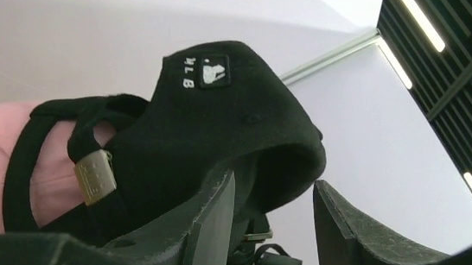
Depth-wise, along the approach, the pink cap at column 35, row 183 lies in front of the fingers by 1.2 inches.
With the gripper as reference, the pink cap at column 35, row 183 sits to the left.
